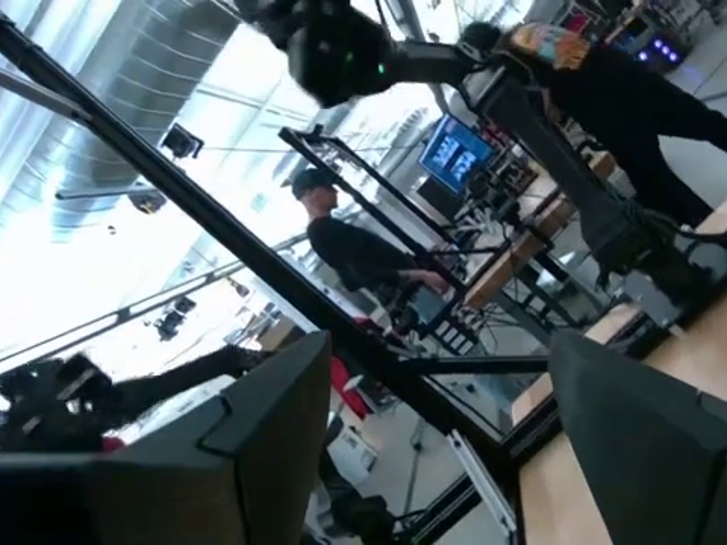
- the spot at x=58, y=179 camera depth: 2.565 metres
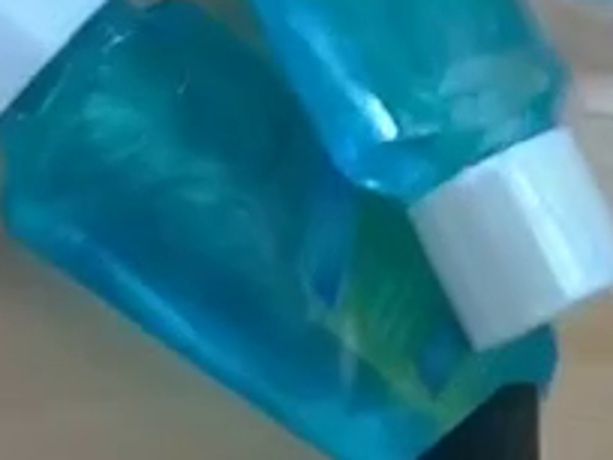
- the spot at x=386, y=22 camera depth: 0.113 metres
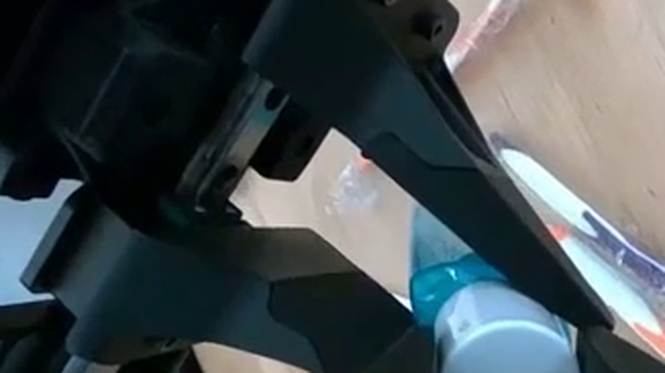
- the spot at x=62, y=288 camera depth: 0.133 metres
